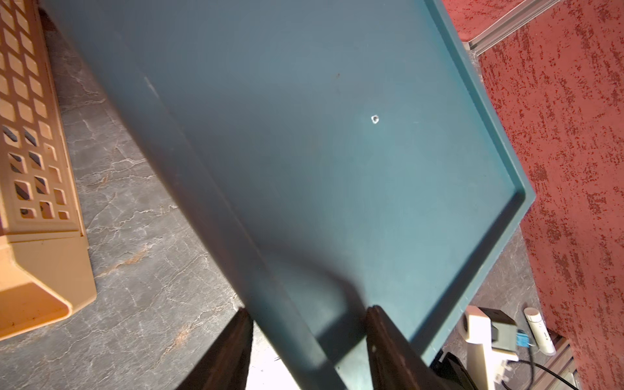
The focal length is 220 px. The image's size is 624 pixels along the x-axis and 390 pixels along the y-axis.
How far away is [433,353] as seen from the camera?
101 millimetres

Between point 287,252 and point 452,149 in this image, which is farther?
point 452,149

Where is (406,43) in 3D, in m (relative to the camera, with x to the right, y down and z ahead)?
(0.057, -0.083, 0.129)

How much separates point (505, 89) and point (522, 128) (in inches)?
4.00

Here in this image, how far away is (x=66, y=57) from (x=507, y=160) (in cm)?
43.6

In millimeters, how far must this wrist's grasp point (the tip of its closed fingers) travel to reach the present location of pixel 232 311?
225

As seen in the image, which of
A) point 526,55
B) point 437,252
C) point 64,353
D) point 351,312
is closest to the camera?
point 351,312

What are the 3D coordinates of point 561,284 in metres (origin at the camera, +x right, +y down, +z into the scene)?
(0.618, 0.208, 0.536)

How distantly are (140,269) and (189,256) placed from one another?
50mm

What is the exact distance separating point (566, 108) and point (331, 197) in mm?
681

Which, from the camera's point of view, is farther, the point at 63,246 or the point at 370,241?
the point at 63,246

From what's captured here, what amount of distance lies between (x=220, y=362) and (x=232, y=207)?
1.76 inches

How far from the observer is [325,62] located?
0.106 meters

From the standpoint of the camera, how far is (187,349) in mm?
255

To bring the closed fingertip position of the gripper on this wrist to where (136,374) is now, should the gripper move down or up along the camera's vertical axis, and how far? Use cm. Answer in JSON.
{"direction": "down", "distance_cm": 13.2}

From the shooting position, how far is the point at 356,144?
0.106 metres

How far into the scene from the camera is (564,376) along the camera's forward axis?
0.520 metres

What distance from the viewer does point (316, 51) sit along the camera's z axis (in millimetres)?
104

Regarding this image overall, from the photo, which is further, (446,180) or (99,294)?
(99,294)

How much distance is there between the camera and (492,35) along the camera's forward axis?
0.539 m

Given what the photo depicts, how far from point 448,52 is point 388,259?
0.133 m

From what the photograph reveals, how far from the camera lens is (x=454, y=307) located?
0.362 feet

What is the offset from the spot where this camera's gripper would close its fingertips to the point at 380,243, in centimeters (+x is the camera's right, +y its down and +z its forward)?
(3.3, -2.8, 0.8)

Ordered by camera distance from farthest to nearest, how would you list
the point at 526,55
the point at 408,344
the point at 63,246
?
1. the point at 526,55
2. the point at 63,246
3. the point at 408,344

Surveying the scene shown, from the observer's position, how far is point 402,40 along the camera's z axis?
128 mm

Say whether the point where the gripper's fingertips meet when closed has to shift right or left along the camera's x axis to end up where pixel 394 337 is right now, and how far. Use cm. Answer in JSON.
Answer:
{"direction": "right", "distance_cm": 2.8}

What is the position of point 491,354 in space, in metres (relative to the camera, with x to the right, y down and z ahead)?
(0.200, 0.165, 0.240)
